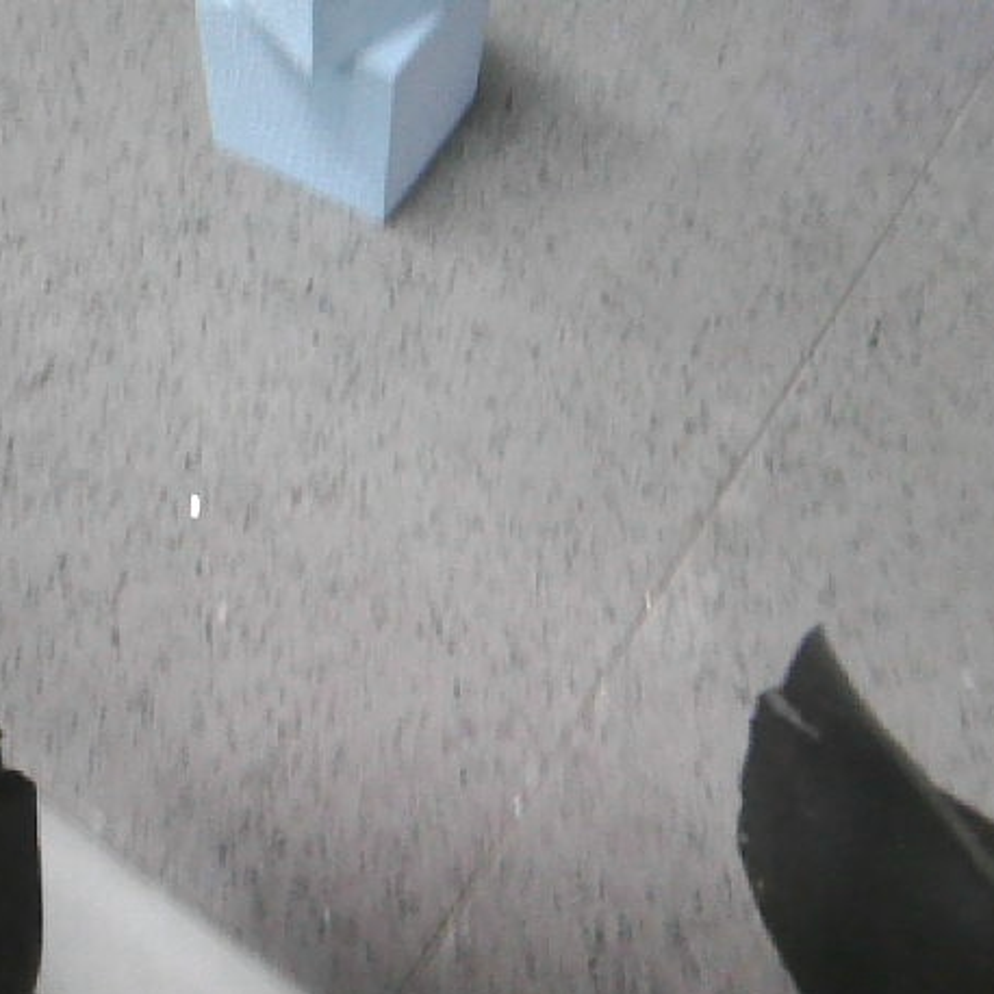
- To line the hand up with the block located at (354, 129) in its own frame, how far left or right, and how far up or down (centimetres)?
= 0.3 to the left; 6.3 up
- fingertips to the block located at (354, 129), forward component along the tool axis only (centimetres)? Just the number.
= 20.2
